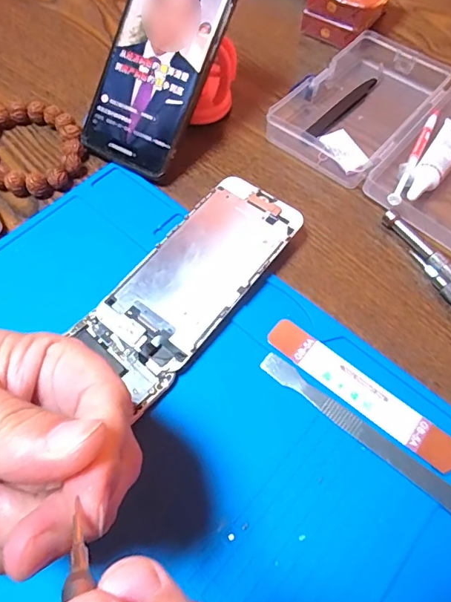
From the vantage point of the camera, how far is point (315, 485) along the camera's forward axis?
236mm

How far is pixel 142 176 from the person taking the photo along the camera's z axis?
329 mm

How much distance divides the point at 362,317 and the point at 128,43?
0.819 ft

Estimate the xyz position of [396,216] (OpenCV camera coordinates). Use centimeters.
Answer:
(11.6, -5.7, 30.9)

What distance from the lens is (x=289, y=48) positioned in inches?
16.73

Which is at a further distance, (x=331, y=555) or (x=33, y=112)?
(x=33, y=112)

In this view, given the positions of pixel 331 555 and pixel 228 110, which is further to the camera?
pixel 228 110

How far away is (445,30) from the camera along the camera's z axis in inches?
17.28

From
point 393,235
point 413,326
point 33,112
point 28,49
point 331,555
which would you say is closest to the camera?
point 331,555

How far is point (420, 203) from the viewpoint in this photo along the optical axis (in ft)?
1.086

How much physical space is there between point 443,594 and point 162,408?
6.17 inches

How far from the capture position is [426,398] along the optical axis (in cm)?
25.9

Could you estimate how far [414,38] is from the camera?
1.408 feet

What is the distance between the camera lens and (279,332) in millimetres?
271

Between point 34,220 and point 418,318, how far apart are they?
0.851ft

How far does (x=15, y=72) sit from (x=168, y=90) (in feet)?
0.558

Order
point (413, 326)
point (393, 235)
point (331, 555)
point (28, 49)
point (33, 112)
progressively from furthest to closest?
1. point (28, 49)
2. point (33, 112)
3. point (393, 235)
4. point (413, 326)
5. point (331, 555)

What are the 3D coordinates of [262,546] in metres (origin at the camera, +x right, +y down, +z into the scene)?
(0.017, 0.116, 0.223)

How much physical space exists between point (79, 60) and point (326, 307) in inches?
12.44

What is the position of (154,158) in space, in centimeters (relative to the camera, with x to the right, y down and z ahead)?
(-5.0, -10.1, 32.1)

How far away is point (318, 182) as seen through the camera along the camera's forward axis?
33.5 centimetres

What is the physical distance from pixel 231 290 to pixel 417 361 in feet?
0.384
